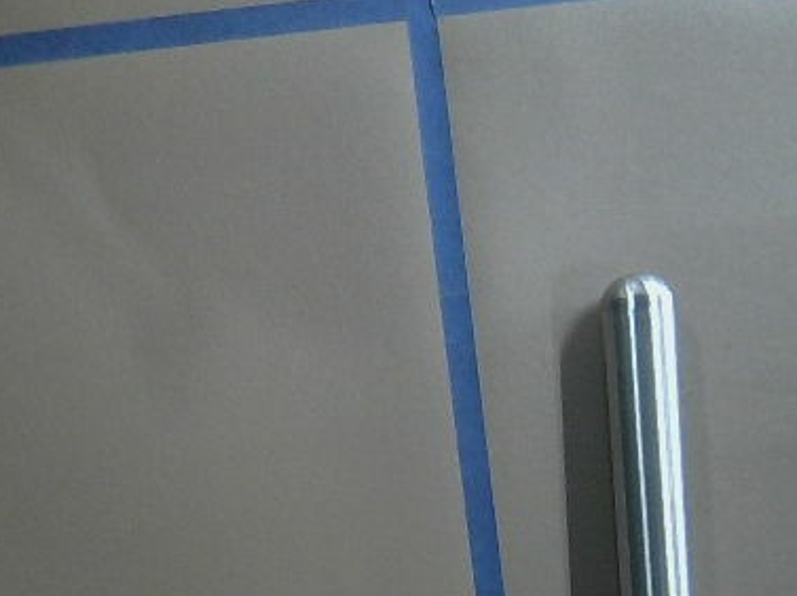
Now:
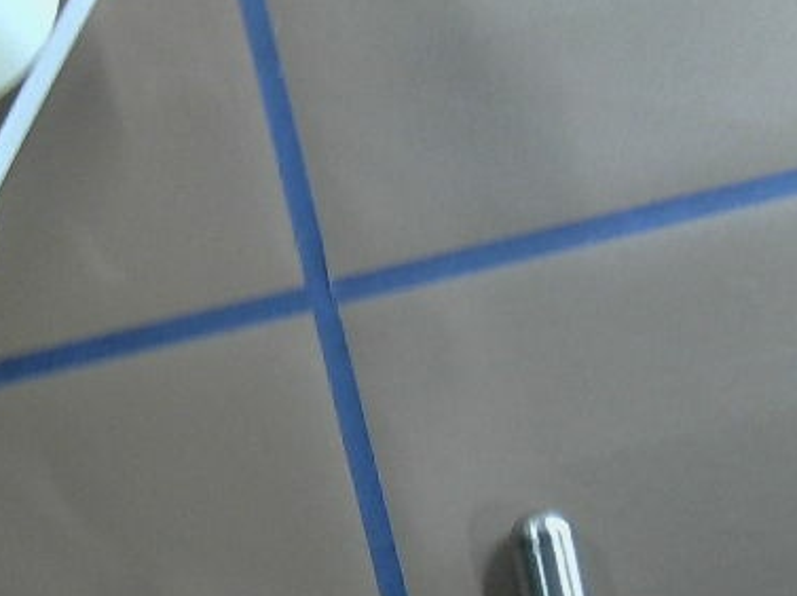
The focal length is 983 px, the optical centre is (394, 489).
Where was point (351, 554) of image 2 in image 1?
[421, 304]
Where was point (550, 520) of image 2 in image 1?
[650, 284]
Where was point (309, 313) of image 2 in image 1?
[403, 20]
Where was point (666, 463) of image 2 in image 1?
[780, 244]
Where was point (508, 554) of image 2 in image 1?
[596, 319]
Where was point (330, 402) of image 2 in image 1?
[417, 127]
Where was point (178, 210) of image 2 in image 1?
out of view
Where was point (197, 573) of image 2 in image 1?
[247, 304]
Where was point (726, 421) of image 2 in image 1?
out of view
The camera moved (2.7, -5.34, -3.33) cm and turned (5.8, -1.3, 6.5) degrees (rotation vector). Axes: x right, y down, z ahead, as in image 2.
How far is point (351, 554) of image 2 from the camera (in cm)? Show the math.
Match in image 1: (421, 304)
Lens distortion: small
With the camera's turn undone = (421, 304) rotated by (-5.8, 1.3, -6.5) degrees = (428, 402)
Shift in y = 402 - 554 = -152 px
Pixels from centre = 402 - 489 = -87 px
Depth = (focal length * move down - pixels from centre * move ahead) / shift = (983 * (-5.34) - (-87) * (-3.33)) / (-152) = (-5249.22 - 289.71) / (-152) = -5538.93 / (-152) = 36.4 cm
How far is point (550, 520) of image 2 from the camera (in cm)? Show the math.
Match in image 1: (650, 284)
Lens distortion: small
With the camera's turn undone = (650, 284) rotated by (-5.8, 1.3, -6.5) degrees = (650, 357)
Shift in y = 357 - 520 = -163 px
Pixels from centre = 357 - 489 = -132 px
Depth = (focal length * move down - pixels from centre * move ahead) / shift = (983 * (-5.34) - (-132) * (-3.33)) / (-163) = (-5249.22 - 439.56) / (-163) = -5688.78 / (-163) = 34.9 cm
